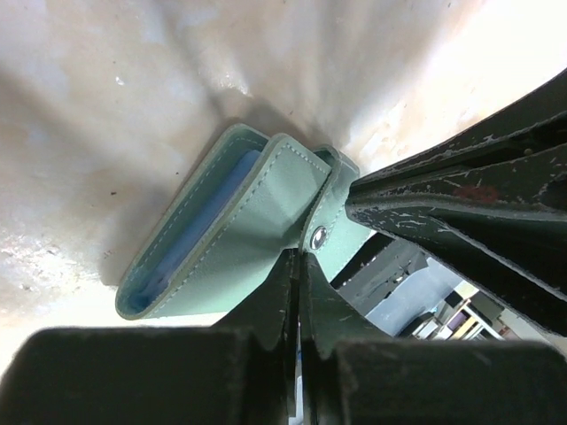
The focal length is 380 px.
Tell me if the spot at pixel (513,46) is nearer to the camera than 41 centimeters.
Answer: Yes
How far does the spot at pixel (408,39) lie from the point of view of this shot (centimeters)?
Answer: 14.0 centimeters
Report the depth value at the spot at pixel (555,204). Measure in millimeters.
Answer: 71 millimeters
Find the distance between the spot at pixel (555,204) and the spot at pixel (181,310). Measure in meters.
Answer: 0.106 meters
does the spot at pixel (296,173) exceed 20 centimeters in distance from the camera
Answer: No
